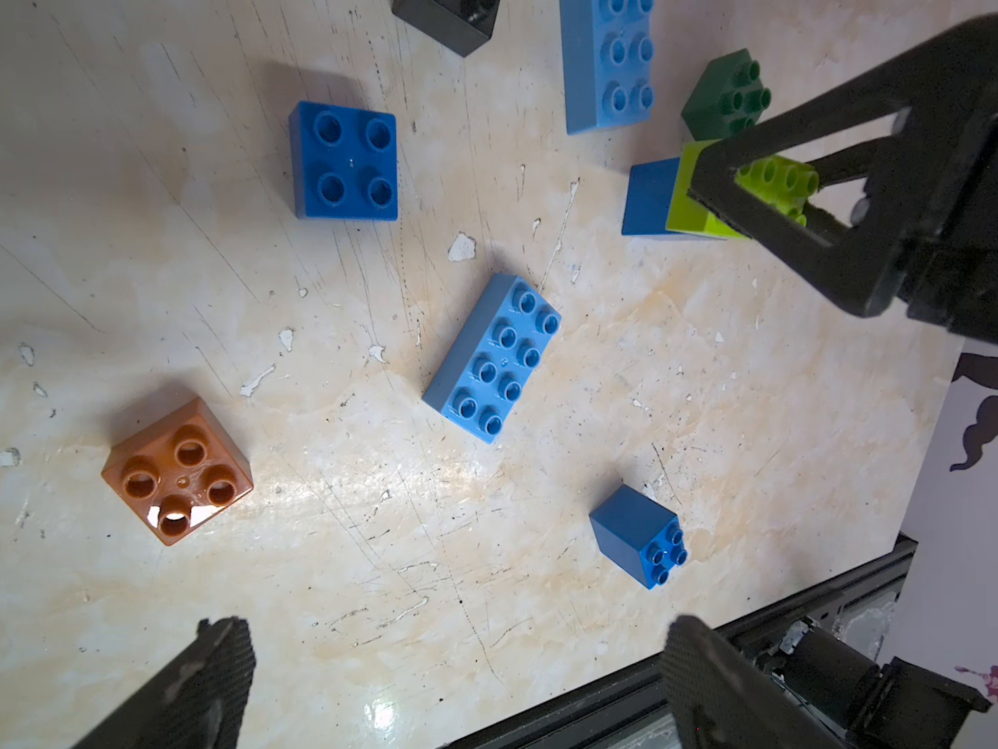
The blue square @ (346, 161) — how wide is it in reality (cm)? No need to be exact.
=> 3 cm
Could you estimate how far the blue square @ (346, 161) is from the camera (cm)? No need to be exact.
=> 14 cm
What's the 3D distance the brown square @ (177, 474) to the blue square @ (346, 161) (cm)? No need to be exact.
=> 11 cm
